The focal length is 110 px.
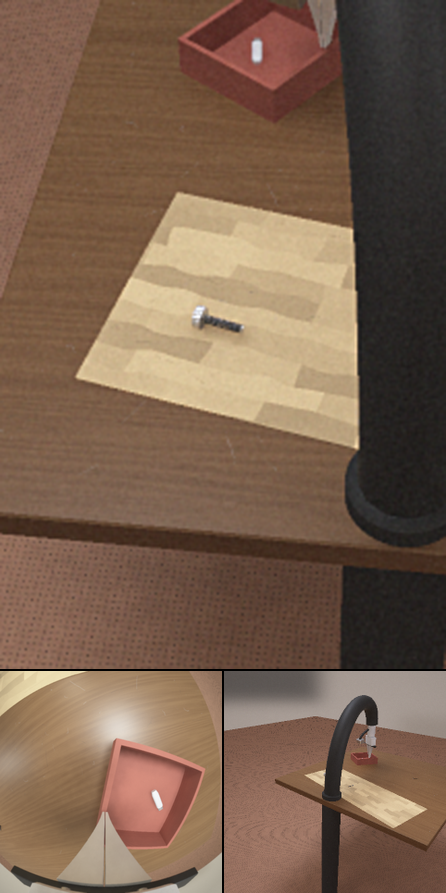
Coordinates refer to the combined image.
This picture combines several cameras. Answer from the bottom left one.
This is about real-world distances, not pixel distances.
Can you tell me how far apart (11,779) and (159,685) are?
11.42 inches

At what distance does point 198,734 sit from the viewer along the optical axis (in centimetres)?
13.3

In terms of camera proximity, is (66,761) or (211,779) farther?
(211,779)

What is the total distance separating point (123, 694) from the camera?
11.4cm

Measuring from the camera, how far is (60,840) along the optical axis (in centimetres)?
18.1

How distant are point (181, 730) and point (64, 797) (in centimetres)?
20.6

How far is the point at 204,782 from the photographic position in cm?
15.9

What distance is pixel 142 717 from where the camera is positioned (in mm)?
125

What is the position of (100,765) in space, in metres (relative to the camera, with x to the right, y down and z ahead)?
(-0.014, -0.021, 0.143)

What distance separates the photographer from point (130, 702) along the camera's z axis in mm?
118

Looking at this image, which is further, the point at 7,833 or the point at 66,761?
the point at 7,833

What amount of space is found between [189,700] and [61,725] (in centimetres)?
21.0

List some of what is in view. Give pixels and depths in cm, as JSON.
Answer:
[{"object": "tray", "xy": [137, 798], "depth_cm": 15.6}, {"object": "plug", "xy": [156, 799], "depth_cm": 15.0}]

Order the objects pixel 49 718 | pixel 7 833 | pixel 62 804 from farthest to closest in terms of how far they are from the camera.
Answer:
pixel 7 833, pixel 62 804, pixel 49 718

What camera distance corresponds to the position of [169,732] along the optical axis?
0.434 ft

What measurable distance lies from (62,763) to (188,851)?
0.388 metres

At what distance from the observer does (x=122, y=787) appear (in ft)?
0.492

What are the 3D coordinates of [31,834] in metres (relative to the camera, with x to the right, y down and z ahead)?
(-0.173, 0.115, 0.177)
